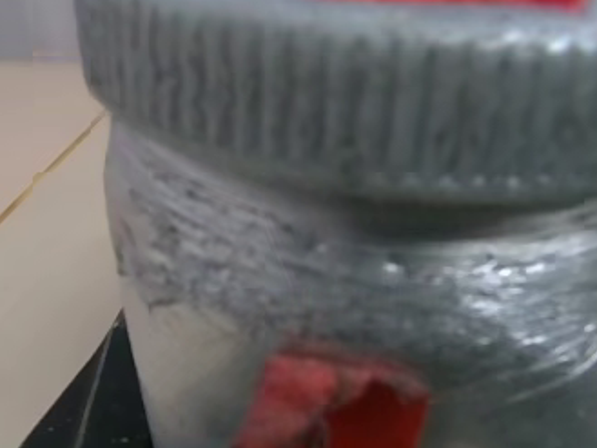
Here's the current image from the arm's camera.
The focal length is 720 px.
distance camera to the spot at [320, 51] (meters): 0.053
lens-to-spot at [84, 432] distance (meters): 0.063
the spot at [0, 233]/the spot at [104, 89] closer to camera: spot at [104, 89]
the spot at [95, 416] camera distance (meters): 0.065
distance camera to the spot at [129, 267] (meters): 0.058
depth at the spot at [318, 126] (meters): 0.055
